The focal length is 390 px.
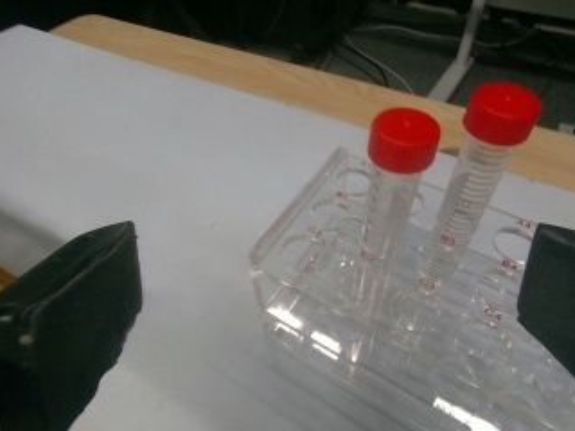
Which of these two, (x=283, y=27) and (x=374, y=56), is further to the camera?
(x=374, y=56)

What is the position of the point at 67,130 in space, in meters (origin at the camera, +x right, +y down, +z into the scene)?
(-0.193, -0.075, 0.342)

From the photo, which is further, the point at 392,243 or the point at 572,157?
the point at 572,157

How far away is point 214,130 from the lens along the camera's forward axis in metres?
0.331

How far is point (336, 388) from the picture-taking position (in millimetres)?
190

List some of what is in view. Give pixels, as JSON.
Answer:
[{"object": "clear rack", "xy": [412, 342]}]

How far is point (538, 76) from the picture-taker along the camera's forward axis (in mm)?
1468

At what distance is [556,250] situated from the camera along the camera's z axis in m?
0.076

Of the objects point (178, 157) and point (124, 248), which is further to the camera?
point (178, 157)

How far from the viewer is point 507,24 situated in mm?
1693

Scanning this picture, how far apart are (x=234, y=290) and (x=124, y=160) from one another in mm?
155

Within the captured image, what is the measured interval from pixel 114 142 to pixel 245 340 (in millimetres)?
213

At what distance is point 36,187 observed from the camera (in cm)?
29.6

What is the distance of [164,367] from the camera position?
0.661 feet

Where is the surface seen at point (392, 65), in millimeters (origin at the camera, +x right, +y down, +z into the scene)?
(427, -608, 1577)

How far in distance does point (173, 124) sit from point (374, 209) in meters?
0.250

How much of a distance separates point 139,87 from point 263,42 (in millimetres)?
1251

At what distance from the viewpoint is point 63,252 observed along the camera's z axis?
0.236ft
